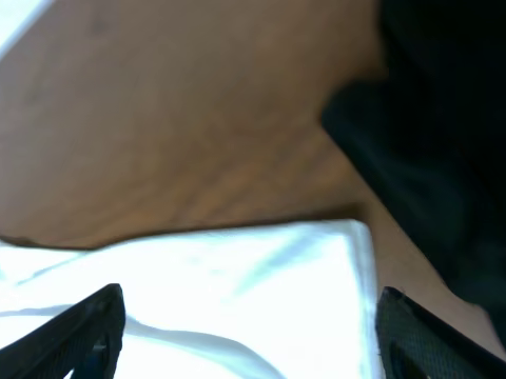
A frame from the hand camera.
Prompt: Is the black garment @ (463, 135) on the left or right of the gripper as seen in the photo? Reply in plain English.
Response: To grasp the black garment @ (463, 135), the jaws have to slide right.

Prompt: In the end effector frame, what up/down move lines me up with the black garment @ (463, 135)? Reply in plain English.
Response: Aligning the fingers with the black garment @ (463, 135), as seen in the wrist camera, takes a vertical move of 2.4 centimeters up.

Prompt: Check whether the white cloth @ (250, 298) sits less than 30 centimeters away from the jaw tips. (Y/N)
Response: Y

